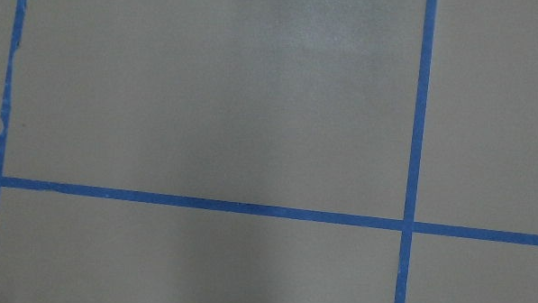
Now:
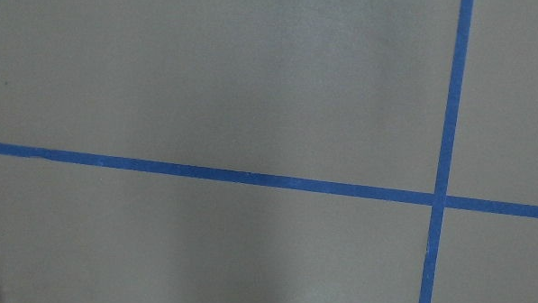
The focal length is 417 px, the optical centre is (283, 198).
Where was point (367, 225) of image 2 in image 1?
[344, 249]
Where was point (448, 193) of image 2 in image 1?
[415, 219]
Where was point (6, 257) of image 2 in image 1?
[18, 281]
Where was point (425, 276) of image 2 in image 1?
[398, 294]
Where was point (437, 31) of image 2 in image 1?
[401, 80]
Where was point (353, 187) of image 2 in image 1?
[332, 214]
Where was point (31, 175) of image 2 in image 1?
[43, 206]
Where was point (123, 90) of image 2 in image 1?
[128, 131]
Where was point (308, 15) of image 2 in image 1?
[290, 67]
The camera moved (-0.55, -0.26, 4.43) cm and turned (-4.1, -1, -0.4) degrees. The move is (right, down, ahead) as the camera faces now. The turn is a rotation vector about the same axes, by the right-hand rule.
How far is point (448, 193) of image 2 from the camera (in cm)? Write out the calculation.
In image 1: (415, 219)
Lens distortion: small
Without the rotation = (415, 219) rotated by (4.1, 1, 0.4) degrees = (423, 190)
Parallax in x = 423 - 448 = -25 px
Pixels from centre = 423 - 283 = 140 px
Depth = (focal length * move right - pixels from centre * move ahead) / parallax = (417 * (-0.55) - 140 * 4.43) / (-25) = (-229.35 - 620.2) / (-25) = -849.55 / (-25) = 34.0 cm
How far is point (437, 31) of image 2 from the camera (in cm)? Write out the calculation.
In image 1: (401, 80)
Lens distortion: small
Without the rotation = (401, 80) rotated by (4.1, 1, 0.4) degrees = (413, 47)
Parallax in x = 413 - 437 = -24 px
Pixels from centre = 413 - 283 = 130 px
Depth = (focal length * move right - pixels from centre * move ahead) / parallax = (417 * (-0.55) - 130 * 4.43) / (-24) = (-229.35 - 575.9) / (-24) = -805.25 / (-24) = 33.6 cm
